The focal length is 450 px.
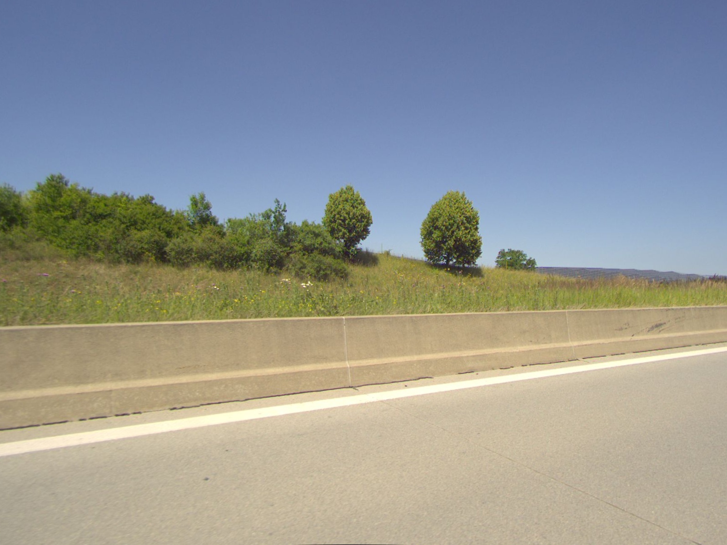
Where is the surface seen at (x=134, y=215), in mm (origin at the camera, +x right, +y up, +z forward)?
(-16283, 3889, 31474)

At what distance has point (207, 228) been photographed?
33380 millimetres

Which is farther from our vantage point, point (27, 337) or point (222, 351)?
point (222, 351)

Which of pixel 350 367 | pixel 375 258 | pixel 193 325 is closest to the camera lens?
pixel 193 325

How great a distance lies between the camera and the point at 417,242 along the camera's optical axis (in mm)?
47004

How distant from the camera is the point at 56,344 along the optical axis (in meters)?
4.47

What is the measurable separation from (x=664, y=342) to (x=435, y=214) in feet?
116

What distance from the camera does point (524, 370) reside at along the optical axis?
7.22 meters

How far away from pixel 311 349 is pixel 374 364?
101cm

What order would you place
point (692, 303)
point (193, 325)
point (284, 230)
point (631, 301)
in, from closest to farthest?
point (193, 325) < point (631, 301) < point (692, 303) < point (284, 230)

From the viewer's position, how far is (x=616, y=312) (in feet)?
32.3

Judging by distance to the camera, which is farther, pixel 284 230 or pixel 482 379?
pixel 284 230

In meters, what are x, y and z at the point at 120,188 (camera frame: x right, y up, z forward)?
(-18.38, 6.07, 33.43)

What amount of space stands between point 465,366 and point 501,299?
211 cm

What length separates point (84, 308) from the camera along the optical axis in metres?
5.80

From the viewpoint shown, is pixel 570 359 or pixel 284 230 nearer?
pixel 570 359

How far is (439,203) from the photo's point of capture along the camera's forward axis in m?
44.8

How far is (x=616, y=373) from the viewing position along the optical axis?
7.15 m

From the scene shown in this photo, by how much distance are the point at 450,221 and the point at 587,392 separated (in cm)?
3904

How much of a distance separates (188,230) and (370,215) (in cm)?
1593

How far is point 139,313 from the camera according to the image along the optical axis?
567 centimetres

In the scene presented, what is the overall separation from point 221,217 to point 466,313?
35.6 m

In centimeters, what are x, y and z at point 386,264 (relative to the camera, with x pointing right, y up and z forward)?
(219, 72, 4254)
